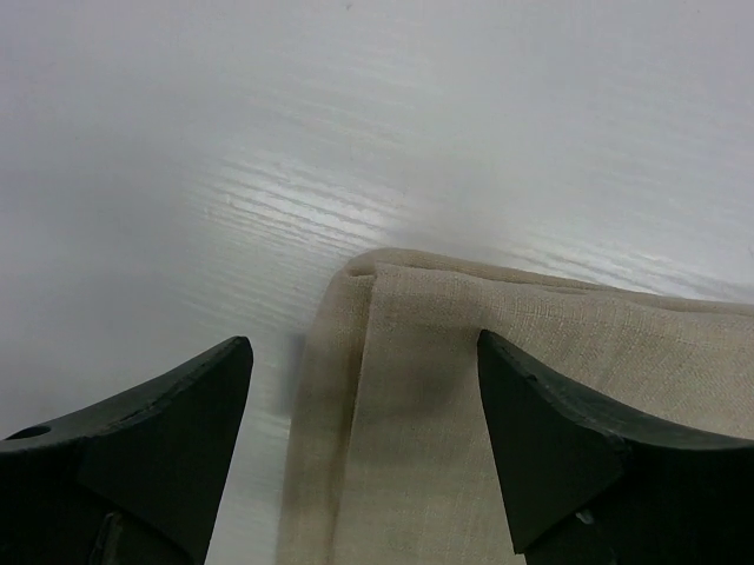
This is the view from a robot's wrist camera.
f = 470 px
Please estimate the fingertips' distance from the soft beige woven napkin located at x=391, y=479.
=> Roughly 6.6 cm.
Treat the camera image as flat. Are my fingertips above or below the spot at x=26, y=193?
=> Below.
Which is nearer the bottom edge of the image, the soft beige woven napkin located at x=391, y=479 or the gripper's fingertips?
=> The soft beige woven napkin located at x=391, y=479.
